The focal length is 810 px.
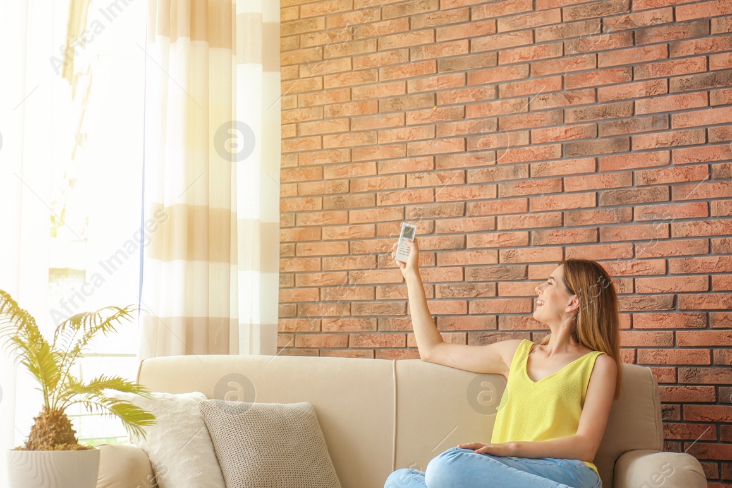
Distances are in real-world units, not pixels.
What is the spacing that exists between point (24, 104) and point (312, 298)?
1.42 metres

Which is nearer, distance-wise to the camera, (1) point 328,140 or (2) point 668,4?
(2) point 668,4

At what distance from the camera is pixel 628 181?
2921 millimetres

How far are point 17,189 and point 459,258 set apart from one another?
63.7 inches

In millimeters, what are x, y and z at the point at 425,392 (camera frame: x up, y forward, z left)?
(-484, 2644, -193)

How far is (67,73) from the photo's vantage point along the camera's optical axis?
9.62 feet

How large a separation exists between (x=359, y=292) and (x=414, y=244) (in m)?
0.54

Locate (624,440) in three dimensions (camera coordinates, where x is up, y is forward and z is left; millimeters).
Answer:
(-603, 2485, -793)

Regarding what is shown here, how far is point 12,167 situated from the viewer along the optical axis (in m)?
2.54

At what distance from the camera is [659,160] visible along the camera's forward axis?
9.45 feet

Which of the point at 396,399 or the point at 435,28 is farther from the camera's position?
the point at 435,28

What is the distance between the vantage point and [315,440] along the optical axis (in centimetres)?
253

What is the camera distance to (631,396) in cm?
253

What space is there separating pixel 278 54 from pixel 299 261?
922mm

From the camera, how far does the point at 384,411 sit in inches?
104

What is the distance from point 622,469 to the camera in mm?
2364

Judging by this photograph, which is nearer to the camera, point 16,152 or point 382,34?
point 16,152

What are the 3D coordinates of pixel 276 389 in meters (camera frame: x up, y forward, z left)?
(-0.49, 2.69, 0.30)

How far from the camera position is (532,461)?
224cm

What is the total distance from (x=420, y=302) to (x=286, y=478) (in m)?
0.79

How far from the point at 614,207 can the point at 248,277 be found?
1516mm
